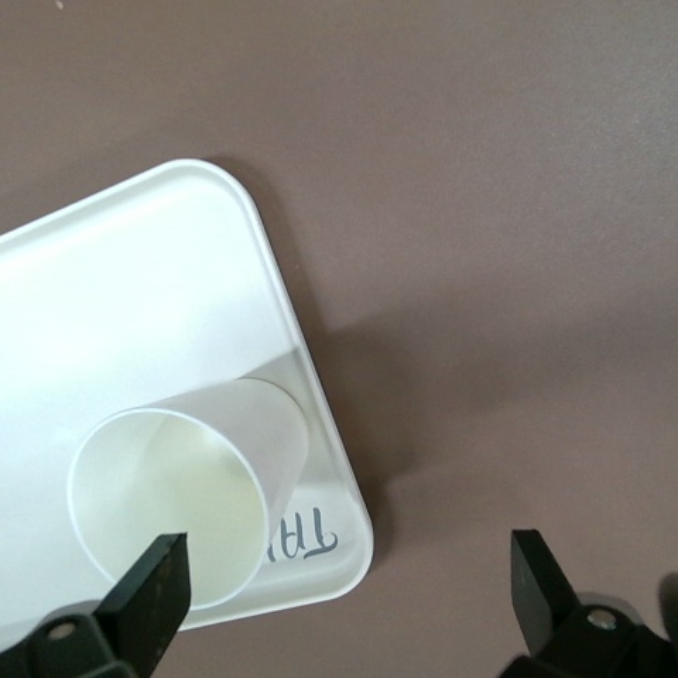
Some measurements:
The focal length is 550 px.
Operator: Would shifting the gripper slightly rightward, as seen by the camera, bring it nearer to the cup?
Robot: no
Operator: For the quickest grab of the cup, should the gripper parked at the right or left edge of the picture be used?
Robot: left
